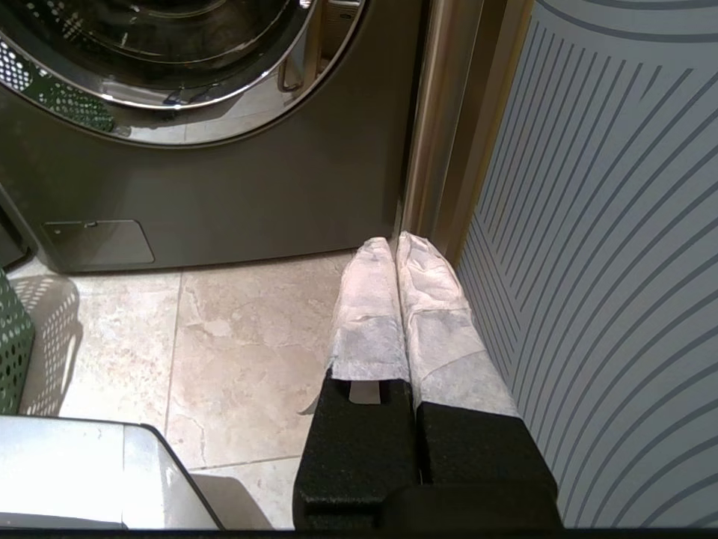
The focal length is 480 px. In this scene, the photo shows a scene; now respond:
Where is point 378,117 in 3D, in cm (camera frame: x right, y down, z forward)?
(2.9, -23.6, 75.2)

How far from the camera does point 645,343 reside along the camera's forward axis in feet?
0.721

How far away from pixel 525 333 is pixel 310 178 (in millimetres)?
544

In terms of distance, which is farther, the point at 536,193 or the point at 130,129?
the point at 130,129

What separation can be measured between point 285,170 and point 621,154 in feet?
2.046

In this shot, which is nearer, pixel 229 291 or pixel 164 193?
pixel 164 193

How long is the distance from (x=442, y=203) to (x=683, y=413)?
18.5 centimetres

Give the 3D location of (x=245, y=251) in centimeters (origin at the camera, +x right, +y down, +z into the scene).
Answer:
(-21.6, -3.5, 91.3)

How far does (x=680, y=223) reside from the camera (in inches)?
7.60

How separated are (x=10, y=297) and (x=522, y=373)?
30.44 inches

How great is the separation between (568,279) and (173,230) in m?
0.727

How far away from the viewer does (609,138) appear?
235 mm

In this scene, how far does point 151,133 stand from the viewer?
68.9 cm

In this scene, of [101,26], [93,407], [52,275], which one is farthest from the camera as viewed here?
[52,275]

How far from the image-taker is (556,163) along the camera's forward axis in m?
0.285

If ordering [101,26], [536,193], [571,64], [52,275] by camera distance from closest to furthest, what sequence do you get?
[571,64] < [536,193] < [101,26] < [52,275]

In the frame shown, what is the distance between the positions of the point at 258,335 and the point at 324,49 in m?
0.483

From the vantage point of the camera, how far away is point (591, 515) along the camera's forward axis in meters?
0.276

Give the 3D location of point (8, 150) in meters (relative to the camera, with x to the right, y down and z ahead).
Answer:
(-0.519, -0.175, 0.700)

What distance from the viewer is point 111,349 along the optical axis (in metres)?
0.824

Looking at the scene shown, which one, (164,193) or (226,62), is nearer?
(226,62)

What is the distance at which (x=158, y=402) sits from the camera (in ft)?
2.516

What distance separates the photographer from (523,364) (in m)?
0.352
